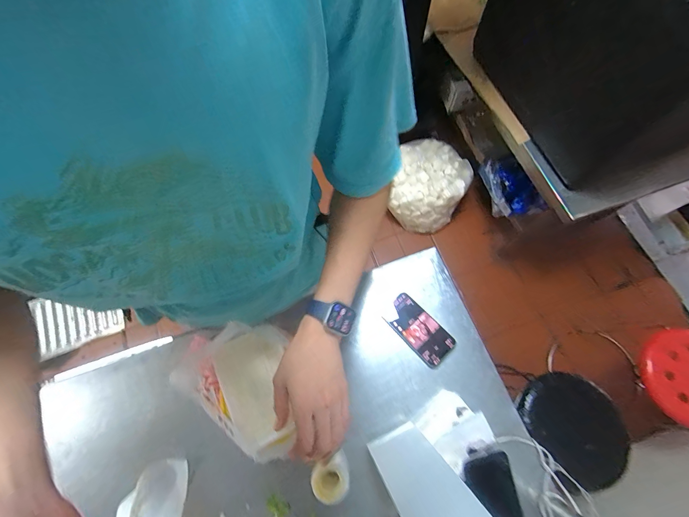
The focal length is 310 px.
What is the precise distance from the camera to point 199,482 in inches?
20.92

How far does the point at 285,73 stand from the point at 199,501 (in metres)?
0.66

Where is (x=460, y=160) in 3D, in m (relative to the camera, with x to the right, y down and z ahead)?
(0.514, -0.432, 1.369)

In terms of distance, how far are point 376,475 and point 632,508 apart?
4.117 ft

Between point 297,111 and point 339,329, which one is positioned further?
point 339,329

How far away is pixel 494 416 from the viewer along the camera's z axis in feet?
1.79

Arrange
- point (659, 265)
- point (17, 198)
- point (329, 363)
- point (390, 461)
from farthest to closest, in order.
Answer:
point (659, 265)
point (390, 461)
point (329, 363)
point (17, 198)

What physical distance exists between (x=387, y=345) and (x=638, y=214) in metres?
1.80

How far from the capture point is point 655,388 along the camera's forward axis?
92.0cm

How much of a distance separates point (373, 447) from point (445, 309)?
0.28 metres

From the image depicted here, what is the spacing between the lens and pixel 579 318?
4.584 ft

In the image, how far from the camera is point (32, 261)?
0.22 meters

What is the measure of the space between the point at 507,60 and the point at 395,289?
3.146 feet

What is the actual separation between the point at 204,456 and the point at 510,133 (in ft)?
4.15

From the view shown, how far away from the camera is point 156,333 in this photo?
1.36 m

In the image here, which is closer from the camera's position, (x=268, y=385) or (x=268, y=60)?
(x=268, y=60)

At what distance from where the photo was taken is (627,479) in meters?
1.14

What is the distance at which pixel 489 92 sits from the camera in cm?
114.6

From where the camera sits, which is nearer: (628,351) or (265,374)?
(265,374)

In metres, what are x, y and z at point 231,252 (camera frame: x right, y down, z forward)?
(-0.118, -0.006, 0.322)

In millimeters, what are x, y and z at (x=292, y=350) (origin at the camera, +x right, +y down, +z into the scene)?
(-63, 110, 372)

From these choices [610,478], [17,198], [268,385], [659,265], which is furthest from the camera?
[659,265]

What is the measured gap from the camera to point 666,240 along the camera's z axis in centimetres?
151.2
